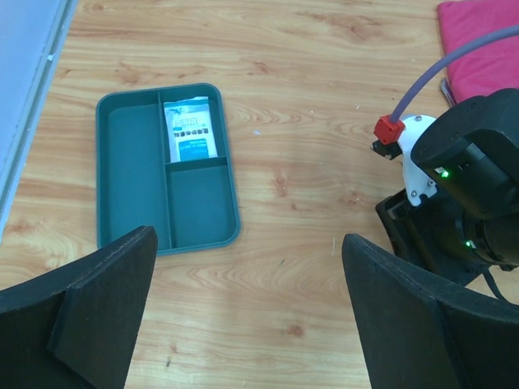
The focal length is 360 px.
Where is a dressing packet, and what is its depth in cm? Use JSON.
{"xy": [188, 121], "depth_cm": 46.3}
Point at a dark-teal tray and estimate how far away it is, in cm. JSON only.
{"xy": [159, 193], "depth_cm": 43.2}
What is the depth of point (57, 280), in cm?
9.0
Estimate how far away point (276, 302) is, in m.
0.392
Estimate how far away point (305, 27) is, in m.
0.532
